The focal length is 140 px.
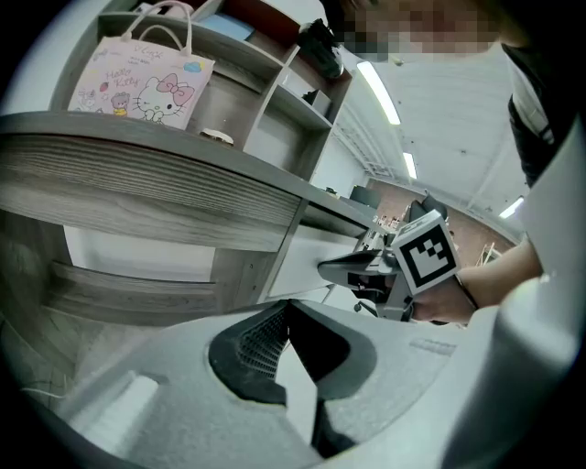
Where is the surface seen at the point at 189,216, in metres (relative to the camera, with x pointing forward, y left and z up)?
(0.099, 0.083, 0.013)

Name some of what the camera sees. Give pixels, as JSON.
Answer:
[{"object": "paper bag", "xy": [142, 81]}]

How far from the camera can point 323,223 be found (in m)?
0.21

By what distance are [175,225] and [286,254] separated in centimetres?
13.1

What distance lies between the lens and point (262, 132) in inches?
16.99

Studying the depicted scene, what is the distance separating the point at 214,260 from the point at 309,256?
0.44m

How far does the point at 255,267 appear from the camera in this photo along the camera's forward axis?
0.734 feet

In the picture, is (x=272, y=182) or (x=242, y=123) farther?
(x=242, y=123)

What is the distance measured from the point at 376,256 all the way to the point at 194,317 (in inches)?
21.06

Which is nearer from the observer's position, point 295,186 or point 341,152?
point 295,186

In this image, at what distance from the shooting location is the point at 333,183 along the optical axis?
4235 mm

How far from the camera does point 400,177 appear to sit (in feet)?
12.94

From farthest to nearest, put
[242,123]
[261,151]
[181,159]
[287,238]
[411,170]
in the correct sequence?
[411,170] > [261,151] > [242,123] > [287,238] > [181,159]

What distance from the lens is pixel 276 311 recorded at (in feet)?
0.29

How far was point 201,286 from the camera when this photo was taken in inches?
17.77

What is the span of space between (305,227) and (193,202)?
0.431ft

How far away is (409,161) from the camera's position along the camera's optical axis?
244.2cm

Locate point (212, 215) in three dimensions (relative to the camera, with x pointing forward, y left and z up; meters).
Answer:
(0.110, 0.066, 0.014)
